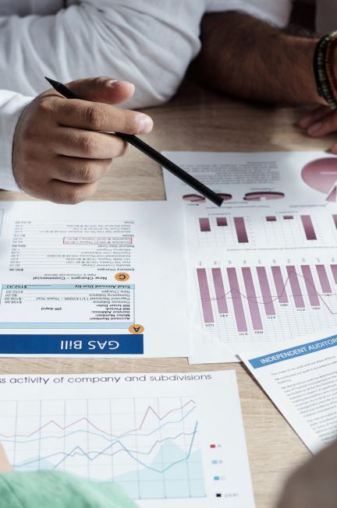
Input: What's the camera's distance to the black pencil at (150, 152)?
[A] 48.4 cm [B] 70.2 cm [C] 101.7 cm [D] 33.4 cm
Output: B
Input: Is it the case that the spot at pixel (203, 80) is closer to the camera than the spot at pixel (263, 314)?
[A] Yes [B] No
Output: B
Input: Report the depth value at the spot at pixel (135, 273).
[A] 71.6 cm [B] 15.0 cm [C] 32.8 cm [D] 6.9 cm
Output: A
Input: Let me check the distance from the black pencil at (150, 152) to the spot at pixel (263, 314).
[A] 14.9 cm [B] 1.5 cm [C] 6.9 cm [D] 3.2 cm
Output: A
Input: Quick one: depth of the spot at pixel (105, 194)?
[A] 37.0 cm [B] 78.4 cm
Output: B
